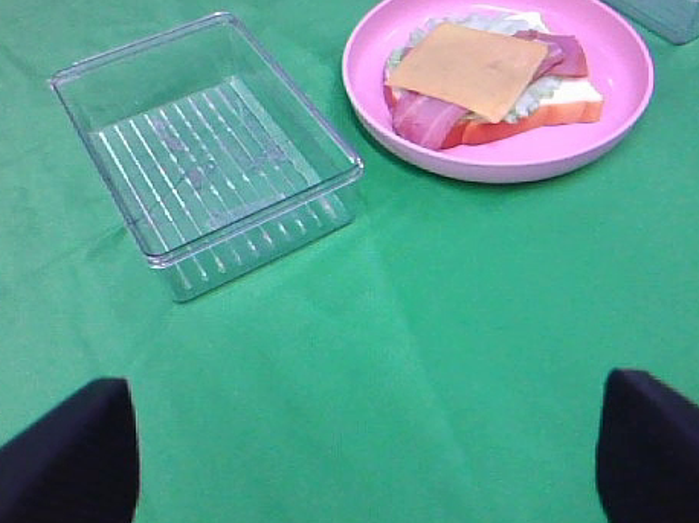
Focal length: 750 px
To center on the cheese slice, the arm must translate right.
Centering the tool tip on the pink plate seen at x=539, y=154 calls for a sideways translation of 5 inches right.
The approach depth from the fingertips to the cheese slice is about 16 inches.
